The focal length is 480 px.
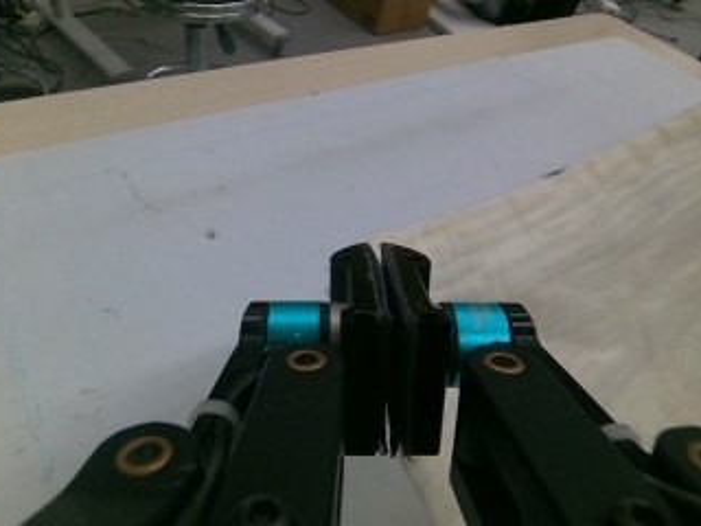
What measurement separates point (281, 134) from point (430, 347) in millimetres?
238

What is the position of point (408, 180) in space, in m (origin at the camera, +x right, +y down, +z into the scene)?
(0.034, -0.049, 0.286)

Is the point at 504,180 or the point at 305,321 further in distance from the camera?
the point at 504,180

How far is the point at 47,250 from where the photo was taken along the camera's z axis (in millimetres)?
203

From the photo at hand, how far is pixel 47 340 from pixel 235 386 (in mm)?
141

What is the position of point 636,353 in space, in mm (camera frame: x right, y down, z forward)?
(130, 41, 221)

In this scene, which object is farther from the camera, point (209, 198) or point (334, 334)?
point (209, 198)

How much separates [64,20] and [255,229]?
1613 millimetres

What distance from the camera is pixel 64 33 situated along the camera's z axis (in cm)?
139.6

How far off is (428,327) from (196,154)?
22.2cm

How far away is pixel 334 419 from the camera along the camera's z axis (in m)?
0.060

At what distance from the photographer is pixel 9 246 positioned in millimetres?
200

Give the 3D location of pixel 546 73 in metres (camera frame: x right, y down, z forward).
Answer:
(0.173, -0.168, 0.428)

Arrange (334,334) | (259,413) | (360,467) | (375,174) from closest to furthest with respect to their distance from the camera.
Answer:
(259,413)
(334,334)
(360,467)
(375,174)

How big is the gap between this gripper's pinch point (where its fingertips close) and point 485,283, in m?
0.133

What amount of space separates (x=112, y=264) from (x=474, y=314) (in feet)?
0.573

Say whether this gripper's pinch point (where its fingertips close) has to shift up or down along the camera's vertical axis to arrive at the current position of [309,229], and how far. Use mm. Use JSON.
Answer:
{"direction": "up", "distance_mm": 25}

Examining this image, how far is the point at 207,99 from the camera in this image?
1.000ft

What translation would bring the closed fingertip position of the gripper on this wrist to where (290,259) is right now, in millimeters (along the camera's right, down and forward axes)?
(-34, -9, 114)

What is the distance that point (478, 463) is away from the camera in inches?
2.85

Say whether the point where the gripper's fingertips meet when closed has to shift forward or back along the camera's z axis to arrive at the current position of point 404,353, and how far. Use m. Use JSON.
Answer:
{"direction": "back", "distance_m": 0.032}

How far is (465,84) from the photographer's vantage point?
0.383 meters

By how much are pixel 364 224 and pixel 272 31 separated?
5.041 ft

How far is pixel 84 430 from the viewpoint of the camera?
0.159 meters

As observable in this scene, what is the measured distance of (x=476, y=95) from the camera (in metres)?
0.375

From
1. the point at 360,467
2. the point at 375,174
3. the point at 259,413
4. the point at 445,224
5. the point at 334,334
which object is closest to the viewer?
the point at 259,413

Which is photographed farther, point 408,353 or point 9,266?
point 9,266
